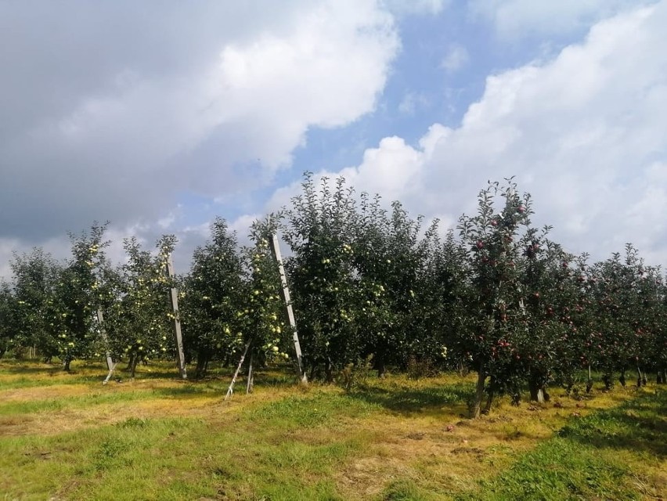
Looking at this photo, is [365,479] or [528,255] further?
[528,255]

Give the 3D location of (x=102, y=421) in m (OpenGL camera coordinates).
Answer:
(-6.05, -4.47, -12.08)

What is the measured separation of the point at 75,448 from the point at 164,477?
2983 millimetres

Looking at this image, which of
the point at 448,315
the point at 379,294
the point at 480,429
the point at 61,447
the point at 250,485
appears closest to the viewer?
the point at 250,485

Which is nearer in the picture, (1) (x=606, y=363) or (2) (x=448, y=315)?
(2) (x=448, y=315)

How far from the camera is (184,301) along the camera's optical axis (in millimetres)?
22875

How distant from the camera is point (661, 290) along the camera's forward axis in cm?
2742

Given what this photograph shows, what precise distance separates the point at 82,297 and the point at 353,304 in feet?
46.0

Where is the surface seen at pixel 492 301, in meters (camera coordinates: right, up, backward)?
(4.16, -1.35, -12.12)

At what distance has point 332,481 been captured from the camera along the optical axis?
7355mm

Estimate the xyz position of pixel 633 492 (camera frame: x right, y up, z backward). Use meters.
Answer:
(4.47, -3.61, -6.88)

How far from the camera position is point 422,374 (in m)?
21.7

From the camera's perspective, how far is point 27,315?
27.2 m

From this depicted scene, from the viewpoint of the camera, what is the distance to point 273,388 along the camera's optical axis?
17.2 m

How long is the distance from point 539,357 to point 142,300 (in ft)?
54.9

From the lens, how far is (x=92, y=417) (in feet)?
41.1

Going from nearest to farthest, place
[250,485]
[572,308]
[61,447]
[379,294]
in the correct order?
[250,485], [61,447], [572,308], [379,294]

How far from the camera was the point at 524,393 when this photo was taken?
55.6 feet

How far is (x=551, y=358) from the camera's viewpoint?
12336 mm

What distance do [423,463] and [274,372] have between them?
60.0 ft

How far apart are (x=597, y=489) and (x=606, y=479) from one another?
20.7 inches

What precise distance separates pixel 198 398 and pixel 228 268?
16.4 ft

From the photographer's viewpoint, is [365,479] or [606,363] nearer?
[365,479]
